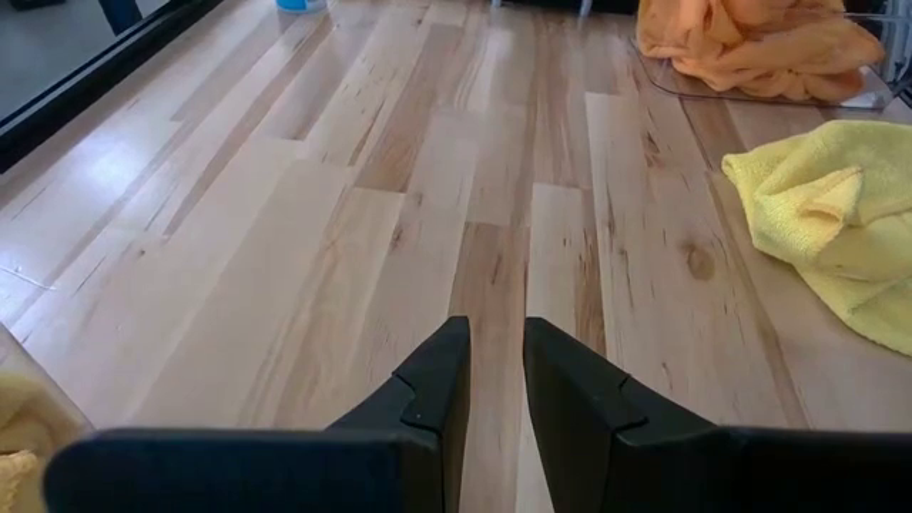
* **end effector tip to the orange cloth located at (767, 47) distance:** 44 centimetres
* **the yellow towel located at (821, 183) separation from fingertips:** 24 centimetres
